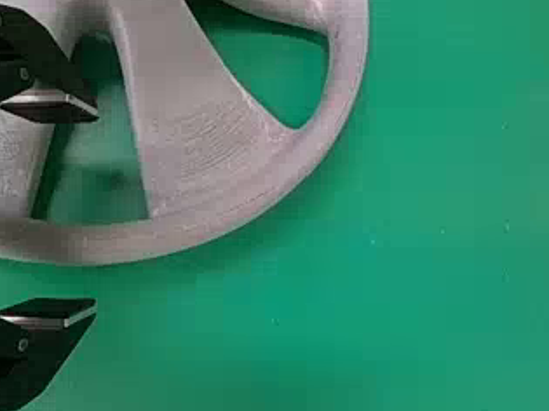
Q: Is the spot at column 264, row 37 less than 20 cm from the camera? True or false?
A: false
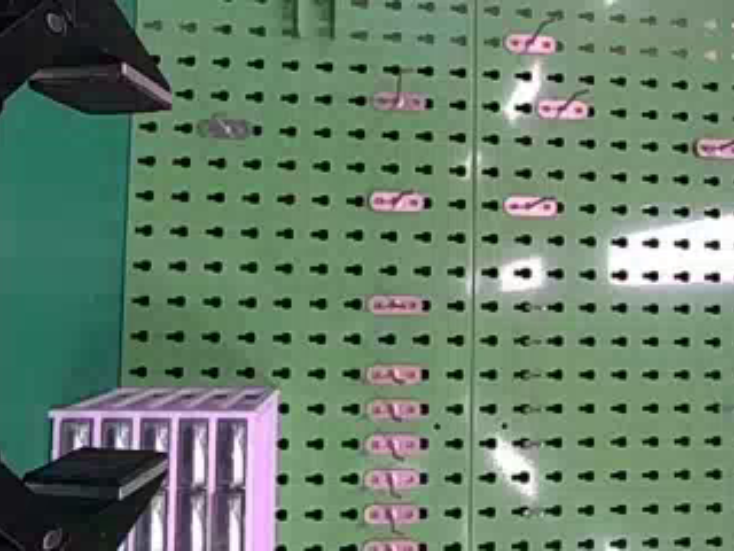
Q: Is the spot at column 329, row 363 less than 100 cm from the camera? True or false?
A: true
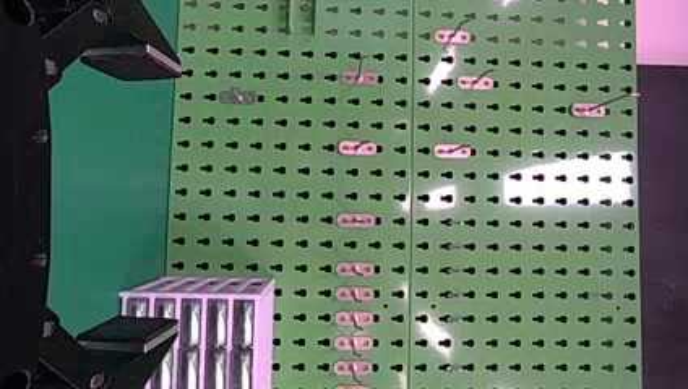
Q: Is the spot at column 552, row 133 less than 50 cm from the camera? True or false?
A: false
